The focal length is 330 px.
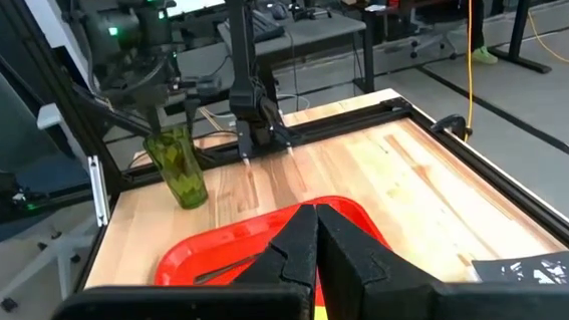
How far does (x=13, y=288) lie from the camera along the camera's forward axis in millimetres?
1685

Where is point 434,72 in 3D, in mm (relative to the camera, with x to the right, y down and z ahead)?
(1530, -893, 3307)

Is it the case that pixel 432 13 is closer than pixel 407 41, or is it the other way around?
pixel 432 13

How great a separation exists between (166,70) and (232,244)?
0.309 meters

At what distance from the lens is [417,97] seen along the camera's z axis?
2919mm

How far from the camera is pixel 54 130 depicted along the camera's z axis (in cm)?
175.5

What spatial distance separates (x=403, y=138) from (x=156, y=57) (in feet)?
1.822

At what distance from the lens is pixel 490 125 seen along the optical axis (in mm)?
2345

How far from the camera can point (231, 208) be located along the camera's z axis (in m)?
0.672

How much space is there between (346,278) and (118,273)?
24.52 inches

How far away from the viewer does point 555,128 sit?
7.096ft

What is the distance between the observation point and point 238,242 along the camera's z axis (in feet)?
1.897

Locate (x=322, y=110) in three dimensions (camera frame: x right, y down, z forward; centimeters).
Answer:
(11.1, -14.3, 94.9)

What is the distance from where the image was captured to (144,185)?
810 mm

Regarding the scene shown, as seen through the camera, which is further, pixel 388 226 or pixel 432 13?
pixel 432 13

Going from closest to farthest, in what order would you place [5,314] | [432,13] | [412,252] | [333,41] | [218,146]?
[412,252] → [218,146] → [333,41] → [5,314] → [432,13]

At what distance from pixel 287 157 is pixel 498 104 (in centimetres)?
249.5

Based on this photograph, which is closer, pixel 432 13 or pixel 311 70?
pixel 432 13

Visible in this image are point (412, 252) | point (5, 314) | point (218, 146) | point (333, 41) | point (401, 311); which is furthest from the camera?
point (5, 314)

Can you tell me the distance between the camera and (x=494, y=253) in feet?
1.527

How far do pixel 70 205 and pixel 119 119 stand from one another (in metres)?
0.268

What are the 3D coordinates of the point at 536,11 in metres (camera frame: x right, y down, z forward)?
(3.358, -1.981, 4.275)

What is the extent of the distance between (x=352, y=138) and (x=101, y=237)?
0.603m
